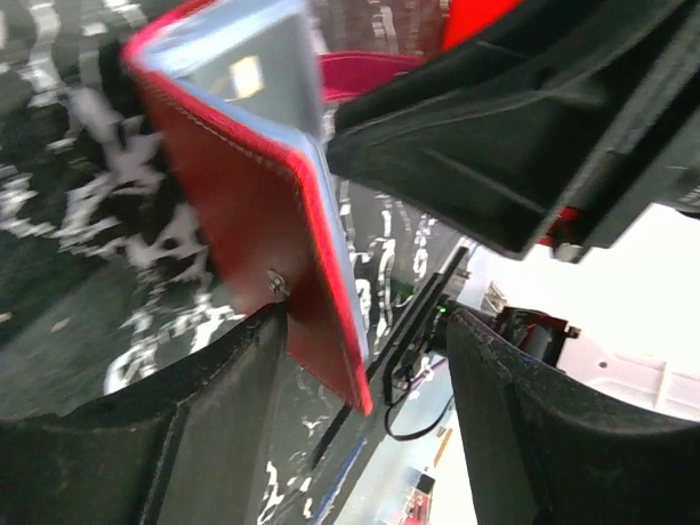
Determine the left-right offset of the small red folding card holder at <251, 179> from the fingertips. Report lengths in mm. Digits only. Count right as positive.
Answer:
-27
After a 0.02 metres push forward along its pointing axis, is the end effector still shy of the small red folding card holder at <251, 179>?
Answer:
nope
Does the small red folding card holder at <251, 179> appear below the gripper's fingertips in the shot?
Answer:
nope
